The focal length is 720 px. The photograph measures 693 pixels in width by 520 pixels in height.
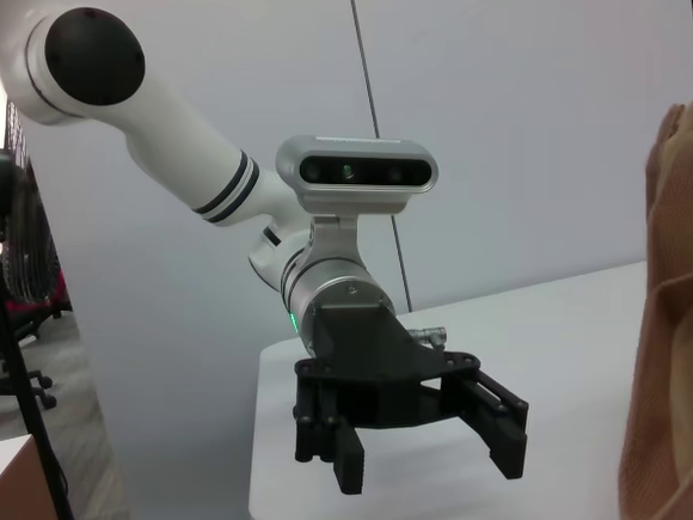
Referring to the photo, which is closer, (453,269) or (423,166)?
(423,166)

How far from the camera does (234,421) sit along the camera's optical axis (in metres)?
0.902

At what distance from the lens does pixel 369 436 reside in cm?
55.5

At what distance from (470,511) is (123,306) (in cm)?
56.0

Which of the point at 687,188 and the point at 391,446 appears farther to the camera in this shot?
the point at 391,446

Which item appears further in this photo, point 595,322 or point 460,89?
point 460,89

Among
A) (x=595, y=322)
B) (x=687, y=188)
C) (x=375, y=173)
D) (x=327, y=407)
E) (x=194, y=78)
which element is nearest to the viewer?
(x=687, y=188)

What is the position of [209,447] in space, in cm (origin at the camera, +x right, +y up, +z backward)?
(-16.9, -23.3, -90.5)

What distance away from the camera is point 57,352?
4325mm

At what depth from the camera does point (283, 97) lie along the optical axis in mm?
846

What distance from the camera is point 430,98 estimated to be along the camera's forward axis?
864mm

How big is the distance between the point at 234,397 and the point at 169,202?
0.822 feet

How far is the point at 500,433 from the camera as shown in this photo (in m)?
0.379

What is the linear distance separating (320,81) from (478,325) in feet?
1.101

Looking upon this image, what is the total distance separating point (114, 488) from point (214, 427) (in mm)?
1642

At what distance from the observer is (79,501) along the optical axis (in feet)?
7.568

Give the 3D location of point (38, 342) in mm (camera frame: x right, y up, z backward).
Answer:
(-1945, -522, -4667)

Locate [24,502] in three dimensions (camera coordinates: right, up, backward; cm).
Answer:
(-55.4, -41.8, -127.2)

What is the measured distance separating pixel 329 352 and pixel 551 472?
0.164m

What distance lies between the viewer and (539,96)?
0.877m

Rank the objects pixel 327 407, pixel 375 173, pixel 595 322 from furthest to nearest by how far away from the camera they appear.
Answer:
pixel 595 322 > pixel 375 173 > pixel 327 407

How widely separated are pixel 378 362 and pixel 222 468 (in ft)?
1.880

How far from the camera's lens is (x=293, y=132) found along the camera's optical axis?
0.854 metres
